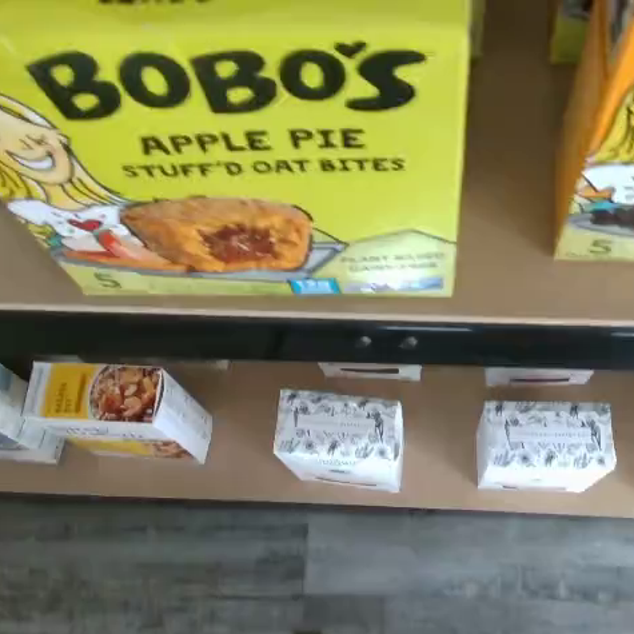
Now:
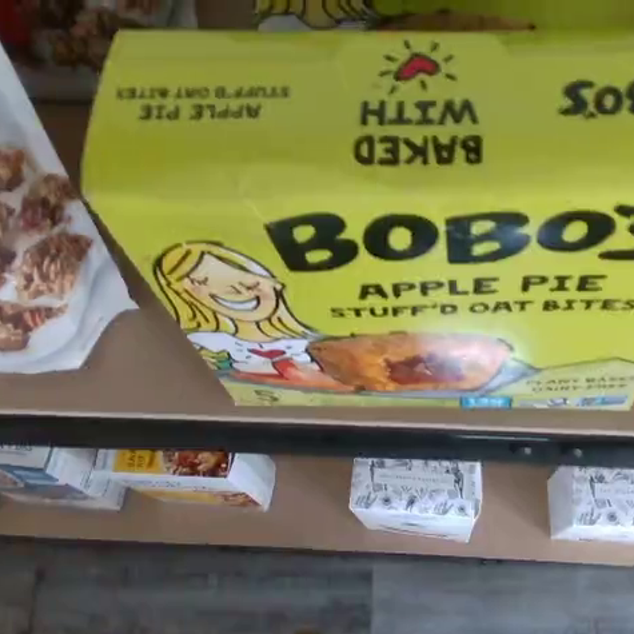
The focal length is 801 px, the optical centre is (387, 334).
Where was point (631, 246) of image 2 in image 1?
[370, 93]
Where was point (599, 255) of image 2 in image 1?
[346, 105]
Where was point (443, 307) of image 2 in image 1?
[228, 166]
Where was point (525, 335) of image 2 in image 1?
[317, 202]
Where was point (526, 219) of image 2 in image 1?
[262, 60]
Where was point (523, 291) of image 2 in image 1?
[296, 148]
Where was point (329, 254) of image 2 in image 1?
[95, 99]
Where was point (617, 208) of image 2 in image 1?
[337, 47]
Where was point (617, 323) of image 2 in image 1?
[396, 187]
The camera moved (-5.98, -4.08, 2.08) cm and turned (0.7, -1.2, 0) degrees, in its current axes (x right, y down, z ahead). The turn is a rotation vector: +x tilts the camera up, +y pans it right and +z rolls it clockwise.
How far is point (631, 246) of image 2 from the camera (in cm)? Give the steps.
Same point in image 1: (370, 93)
Lens distortion: small
Corrected for the turn = (370, 93) rotated by (-0.7, 1.2, 0) degrees = (387, 104)
Disparity in x = 387 - 631 = -244 px
Pixels from centre = 387 - 387 = 0 px
Depth = (focal length * move right - pixels from centre * move ahead) / disparity = (801 * (-5.98) - 0 * 2.08) / (-244) = (-4789.98 - 0) / (-244) = -4789.98 / (-244) = 19.6 cm
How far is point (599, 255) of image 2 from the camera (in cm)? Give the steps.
Same point in image 1: (346, 105)
Lens distortion: small
Corrected for the turn = (346, 105) rotated by (-0.7, 1.2, 0) degrees = (363, 116)
Disparity in x = 363 - 599 = -236 px
Pixels from centre = 363 - 387 = -24 px
Depth = (focal length * move right - pixels from centre * move ahead) / disparity = (801 * (-5.98) - (-24) * 2.08) / (-236) = (-4789.98 - (-49.92)) / (-236) = -4740.06 / (-236) = 20.1 cm
